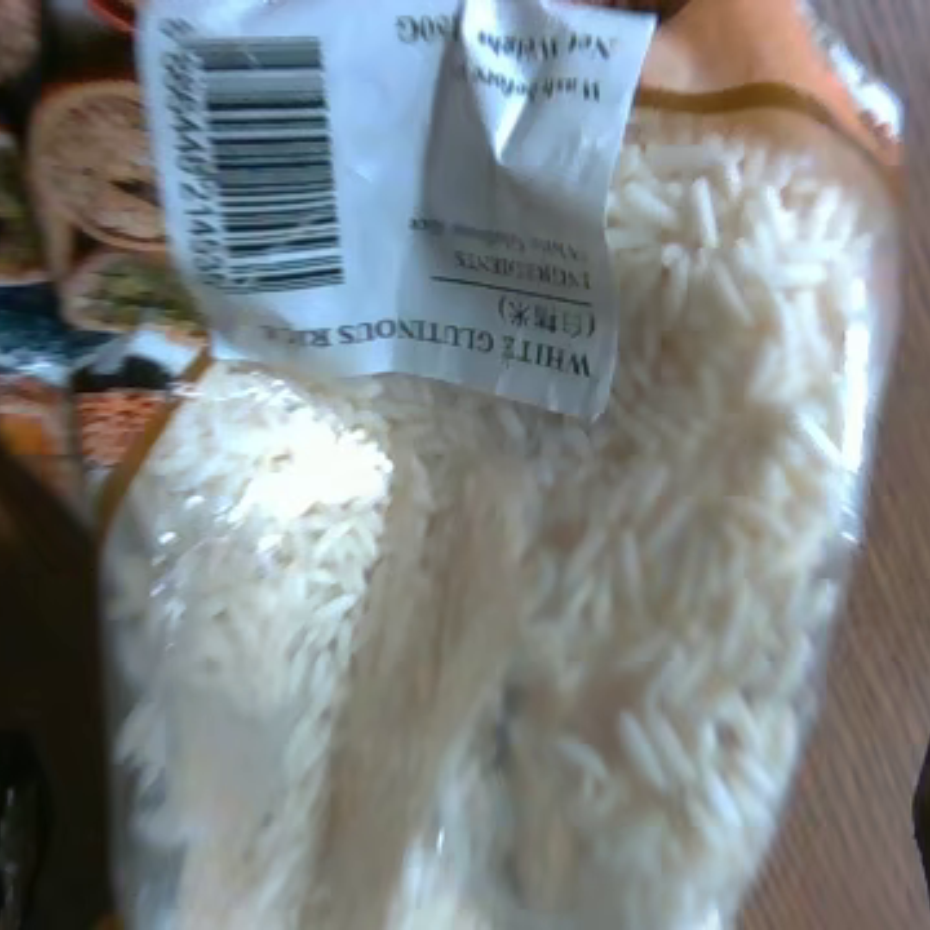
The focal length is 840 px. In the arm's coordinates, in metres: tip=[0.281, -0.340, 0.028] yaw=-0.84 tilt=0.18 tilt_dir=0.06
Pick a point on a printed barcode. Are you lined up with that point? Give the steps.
Printed barcode: at (264, 73)
Going straight down, the gripper lands at: (487, 770)
Offset right in the image ≈ -0.020 m
Offset up in the image ≈ 0.073 m
Image right, in the arm's axes = (cos(yaw), sin(yaw)) = (cos(-0.84), sin(-0.84)) = (0.667, -0.745)
Image up, in the arm's axes = (-sin(yaw), cos(yaw)) = (0.745, 0.667)
Move = offset right · image right + offset up · image up = -0.020 · (0.667, -0.745) + 0.073 · (0.745, 0.667) = (0.041, 0.064) m
New position = tip + move = (0.281, -0.340) + (0.041, 0.064) = (0.322, -0.276) m
Distance to move = √(0.041² + 0.064²) = 0.076 m
Lined up (within 0.02 m)? 0.076 ≥ 0.02, so no
